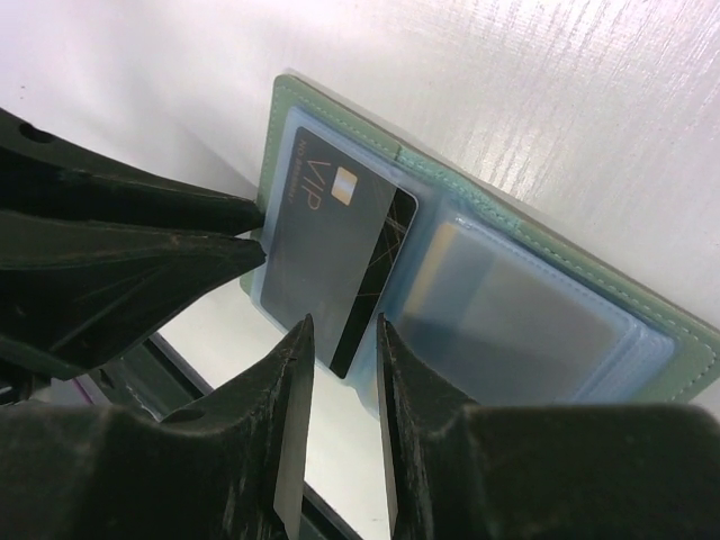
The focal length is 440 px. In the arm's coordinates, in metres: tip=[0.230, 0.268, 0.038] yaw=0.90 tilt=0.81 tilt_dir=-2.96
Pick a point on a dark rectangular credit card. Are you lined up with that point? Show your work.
Dark rectangular credit card: at (343, 218)
Where the gripper would land if it went straight down: (369, 316)
Gap right in the image ≈ -0.011 m
Gap up in the image ≈ 0.035 m
Image right, in the arm's axes = (cos(yaw), sin(yaw)) = (cos(0.90), sin(0.90)) = (0.622, 0.783)
Image up, in the arm's axes = (-sin(yaw), cos(yaw)) = (-0.783, 0.622)
Move = gap right × image right + gap up × image up = -0.011 × (0.622, 0.783) + 0.035 × (-0.783, 0.622) = (-0.034, 0.013) m
Goal = tip + move = (0.230, 0.268) + (-0.034, 0.013) = (0.196, 0.281) m
Length of the move = √((-0.034)² + 0.013²) = 0.036 m
Lined up (within 0.02 m)? 0.036 ≥ 0.02, so no
